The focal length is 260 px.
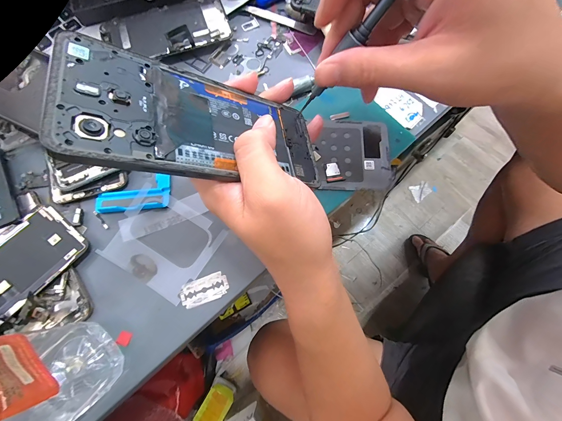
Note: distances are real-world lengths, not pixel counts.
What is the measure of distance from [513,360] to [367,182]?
247mm

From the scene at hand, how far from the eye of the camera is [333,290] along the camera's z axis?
0.189m

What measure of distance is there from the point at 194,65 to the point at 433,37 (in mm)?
258

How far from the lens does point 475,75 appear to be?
0.468ft

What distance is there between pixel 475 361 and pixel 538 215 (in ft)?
1.125

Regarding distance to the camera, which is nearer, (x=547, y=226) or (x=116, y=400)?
(x=116, y=400)

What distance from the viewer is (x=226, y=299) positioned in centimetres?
22.9

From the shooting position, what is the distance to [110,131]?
126 millimetres

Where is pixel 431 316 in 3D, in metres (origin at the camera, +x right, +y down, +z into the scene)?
(0.318, 0.223, 0.543)

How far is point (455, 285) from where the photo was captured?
54.8 cm

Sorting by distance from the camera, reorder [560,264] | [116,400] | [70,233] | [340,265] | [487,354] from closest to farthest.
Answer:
[116,400] → [70,233] → [487,354] → [560,264] → [340,265]

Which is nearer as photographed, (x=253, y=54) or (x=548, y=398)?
(x=548, y=398)

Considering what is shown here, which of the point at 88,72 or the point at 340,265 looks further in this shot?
the point at 340,265

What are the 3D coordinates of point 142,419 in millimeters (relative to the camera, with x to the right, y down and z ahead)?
(-313, 473, 582)

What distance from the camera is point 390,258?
3.078 ft

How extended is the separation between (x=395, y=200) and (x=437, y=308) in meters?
0.523

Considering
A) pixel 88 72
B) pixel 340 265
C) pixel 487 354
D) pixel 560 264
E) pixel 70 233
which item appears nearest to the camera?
pixel 88 72

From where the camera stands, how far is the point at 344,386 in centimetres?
23.5

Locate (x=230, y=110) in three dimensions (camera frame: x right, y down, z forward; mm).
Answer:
(-35, -69, 177)

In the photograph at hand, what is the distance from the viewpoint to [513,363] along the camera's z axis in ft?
0.880

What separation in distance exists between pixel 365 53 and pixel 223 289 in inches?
8.23

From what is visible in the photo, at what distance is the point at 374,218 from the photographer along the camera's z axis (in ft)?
3.214

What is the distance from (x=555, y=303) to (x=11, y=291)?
522mm
